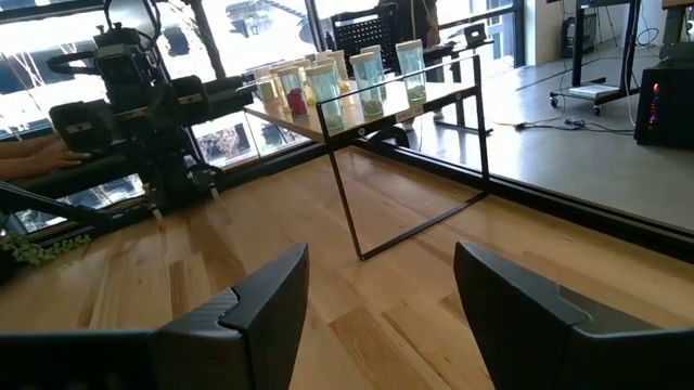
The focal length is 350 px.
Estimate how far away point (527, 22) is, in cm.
433.8
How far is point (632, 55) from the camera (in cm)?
282.5
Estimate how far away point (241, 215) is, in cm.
57.7
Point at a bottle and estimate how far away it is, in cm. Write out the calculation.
Location: (362, 61)
Endpoints: (361, 54), (376, 115)
Apparent size = sqrt((376 - 361)^2 + (115 - 54)^2) = 63 px
True size ≈ 6.9 cm
Depth = focal length * true size / apparent size = 350 * 6.9 / 63 = 38.3 cm
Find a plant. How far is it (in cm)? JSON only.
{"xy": [27, 252], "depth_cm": 54.1}
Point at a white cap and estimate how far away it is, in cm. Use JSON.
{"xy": [408, 44], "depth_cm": 37.5}
